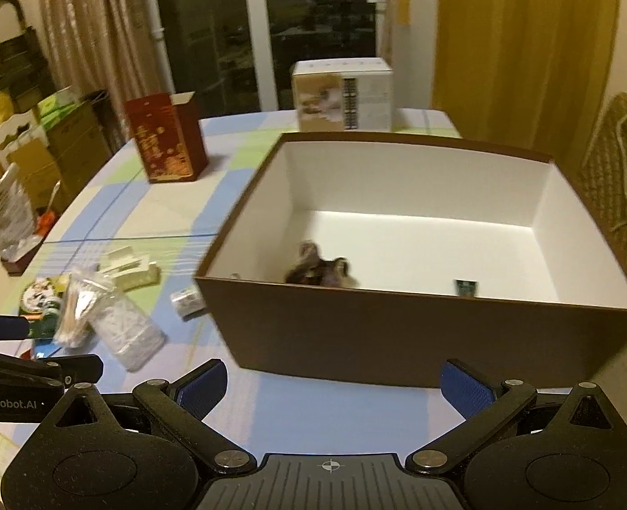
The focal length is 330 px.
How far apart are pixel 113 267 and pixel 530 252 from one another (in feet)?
1.789

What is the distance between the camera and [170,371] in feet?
0.997

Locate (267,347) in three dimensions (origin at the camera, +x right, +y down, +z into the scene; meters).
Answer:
(-0.038, 0.074, 0.267)

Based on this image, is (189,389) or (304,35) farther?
(304,35)

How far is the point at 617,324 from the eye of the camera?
6.75 inches

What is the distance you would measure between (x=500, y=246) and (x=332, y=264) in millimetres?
226

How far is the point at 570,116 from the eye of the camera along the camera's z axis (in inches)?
26.71

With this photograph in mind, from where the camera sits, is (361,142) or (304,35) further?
(304,35)

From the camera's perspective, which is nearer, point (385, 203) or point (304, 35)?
point (385, 203)

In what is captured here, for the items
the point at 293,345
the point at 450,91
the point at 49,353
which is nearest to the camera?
the point at 293,345

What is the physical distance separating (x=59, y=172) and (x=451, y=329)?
1.437 m

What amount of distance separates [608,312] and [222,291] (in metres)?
0.275

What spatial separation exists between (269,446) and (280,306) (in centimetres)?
12.4

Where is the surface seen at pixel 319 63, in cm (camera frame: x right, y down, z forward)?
(0.9, -40.6, 63.4)

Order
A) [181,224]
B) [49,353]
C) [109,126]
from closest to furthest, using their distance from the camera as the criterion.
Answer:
[49,353], [181,224], [109,126]

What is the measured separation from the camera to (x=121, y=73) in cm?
138.0

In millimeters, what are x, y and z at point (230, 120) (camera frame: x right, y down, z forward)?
(-208, -339, 787)

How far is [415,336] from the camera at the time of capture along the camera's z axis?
0.732 ft

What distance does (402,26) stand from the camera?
1.004m

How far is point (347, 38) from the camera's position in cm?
154.2

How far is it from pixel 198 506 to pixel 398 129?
2.365 ft

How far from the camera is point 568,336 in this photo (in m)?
0.192

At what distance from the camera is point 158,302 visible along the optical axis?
376 mm
